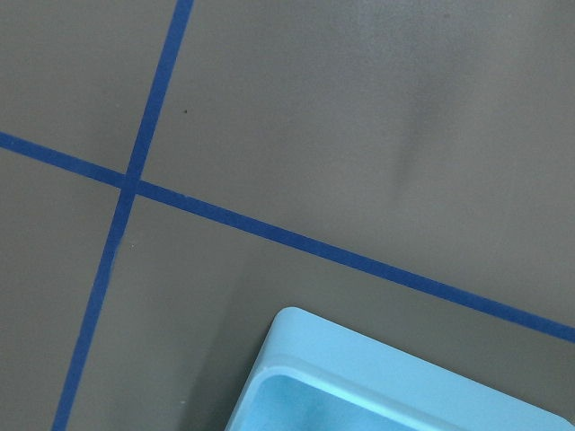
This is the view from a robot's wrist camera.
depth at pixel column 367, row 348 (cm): 27.6
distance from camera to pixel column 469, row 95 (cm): 27.7
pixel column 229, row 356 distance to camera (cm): 31.0
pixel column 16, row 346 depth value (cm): 31.5
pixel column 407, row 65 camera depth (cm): 27.6
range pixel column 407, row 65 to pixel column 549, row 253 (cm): 16.3
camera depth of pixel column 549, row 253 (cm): 28.9
